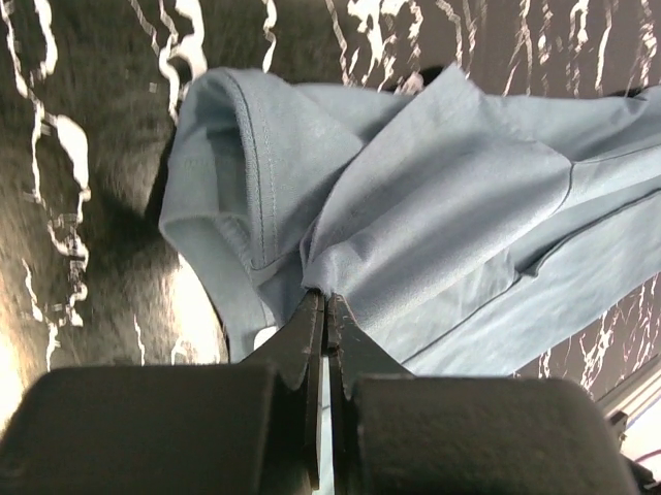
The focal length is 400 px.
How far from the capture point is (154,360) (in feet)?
0.632

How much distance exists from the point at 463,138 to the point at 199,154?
0.172 meters

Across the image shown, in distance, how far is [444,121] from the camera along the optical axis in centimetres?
25.3

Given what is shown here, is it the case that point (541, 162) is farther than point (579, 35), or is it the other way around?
point (579, 35)

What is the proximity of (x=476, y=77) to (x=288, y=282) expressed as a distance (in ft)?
0.645

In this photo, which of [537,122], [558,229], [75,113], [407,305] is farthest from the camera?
[558,229]

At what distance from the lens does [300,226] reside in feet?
0.625

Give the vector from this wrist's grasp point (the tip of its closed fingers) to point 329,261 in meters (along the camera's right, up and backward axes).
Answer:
(0.001, 0.015, -0.019)

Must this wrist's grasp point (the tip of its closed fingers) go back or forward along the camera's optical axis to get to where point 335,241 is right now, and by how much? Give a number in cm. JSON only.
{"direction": "forward", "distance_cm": 5.6}

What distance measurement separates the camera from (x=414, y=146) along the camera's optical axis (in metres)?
0.244

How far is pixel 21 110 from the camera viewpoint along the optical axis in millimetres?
145

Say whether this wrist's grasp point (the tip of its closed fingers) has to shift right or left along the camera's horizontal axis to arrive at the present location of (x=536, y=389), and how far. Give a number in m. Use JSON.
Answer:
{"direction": "right", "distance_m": 0.019}

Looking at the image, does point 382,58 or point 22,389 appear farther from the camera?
point 382,58

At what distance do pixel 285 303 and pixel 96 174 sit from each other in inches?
3.70

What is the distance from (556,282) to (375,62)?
28.2 centimetres

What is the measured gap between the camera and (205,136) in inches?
6.85

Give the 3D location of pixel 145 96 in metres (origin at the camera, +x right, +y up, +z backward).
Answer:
(-0.078, 0.064, -0.166)

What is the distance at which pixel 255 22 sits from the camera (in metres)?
0.183

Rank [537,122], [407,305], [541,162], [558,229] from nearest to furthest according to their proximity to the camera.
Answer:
[407,305], [541,162], [537,122], [558,229]

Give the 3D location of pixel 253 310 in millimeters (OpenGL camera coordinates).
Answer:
(-41, -31, -209)

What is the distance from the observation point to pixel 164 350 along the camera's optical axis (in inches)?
7.66

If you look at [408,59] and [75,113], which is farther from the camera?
[408,59]

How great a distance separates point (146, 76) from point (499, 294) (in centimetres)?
29.2

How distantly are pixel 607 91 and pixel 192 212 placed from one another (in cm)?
39.1

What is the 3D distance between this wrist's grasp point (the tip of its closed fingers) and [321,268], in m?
0.014

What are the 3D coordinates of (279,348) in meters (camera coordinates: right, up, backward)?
(-0.012, -0.022, -0.091)

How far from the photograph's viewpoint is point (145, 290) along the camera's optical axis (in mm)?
183
